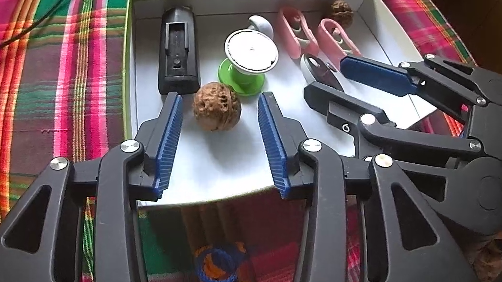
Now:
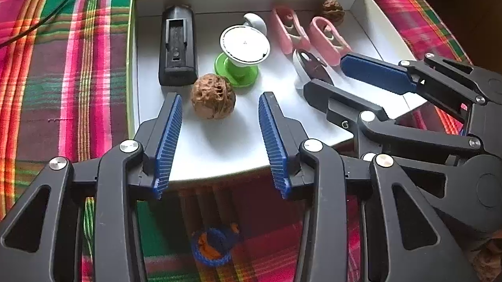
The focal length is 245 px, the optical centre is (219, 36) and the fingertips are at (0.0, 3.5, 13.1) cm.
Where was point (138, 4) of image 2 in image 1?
[135, 6]
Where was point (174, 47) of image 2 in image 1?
[174, 53]
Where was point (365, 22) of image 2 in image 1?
[374, 23]
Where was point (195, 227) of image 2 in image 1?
[199, 244]
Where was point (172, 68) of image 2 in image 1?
[172, 77]
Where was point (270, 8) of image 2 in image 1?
[277, 9]
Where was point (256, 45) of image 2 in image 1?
[264, 52]
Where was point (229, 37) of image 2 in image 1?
[234, 42]
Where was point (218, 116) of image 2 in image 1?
[223, 127]
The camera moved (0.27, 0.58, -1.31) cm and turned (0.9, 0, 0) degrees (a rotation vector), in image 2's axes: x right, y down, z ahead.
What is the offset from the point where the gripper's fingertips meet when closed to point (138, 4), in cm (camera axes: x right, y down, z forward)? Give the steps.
Same point in image 1: (135, 6)
Lens distortion: small
Corrected for the turn = (135, 6) rotated by (-0.9, 0, 0) degrees = (135, 10)
Parallax in y = 10 - 4 = 6 px, too small to triangulate
Depth by eye ≈ 19.5 cm
Right of the camera ≈ -6.8 cm
Down from the camera ≈ -2.7 cm
Offset = (right, down, depth) - fingertips = (-6.8, -2.7, 19.5) - (0.0, 3.5, 13.1) = (-6.8, -6.2, 6.4) cm
Is that point where the fingertips would close? no
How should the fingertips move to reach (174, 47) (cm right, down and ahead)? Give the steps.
Same point in image 1: (174, 53)
Lens distortion: small
Corrected for the turn = (174, 53) rotated by (-0.9, 0, 0) degrees = (174, 57)
Parallax in y = 57 - 47 = 10 px
Pixels from centre = 57 - 36 = 21 px
Depth = (focal length × move down - pixels from centre × move ahead) / parallax = (245 × 0.58 - 21 × (-1.31)) / 10 = (142.1 - (-27.51)) / 10 = 169.61 / 10 = 17.0 cm
Right of the camera = (x - centre x) × depth / focal length = (174 - 219) × 17.0 / 245 = -3.1 cm
Down from the camera = (y - centre y) × depth / focal length = (47 - 36) × 17.0 / 245 = 0.8 cm
Offset = (right, down, depth) - fingertips = (-3.1, 0.8, 17.0) - (0.0, 3.5, 13.1) = (-3.1, -2.7, 3.9) cm
Is that point where the fingertips would close? no
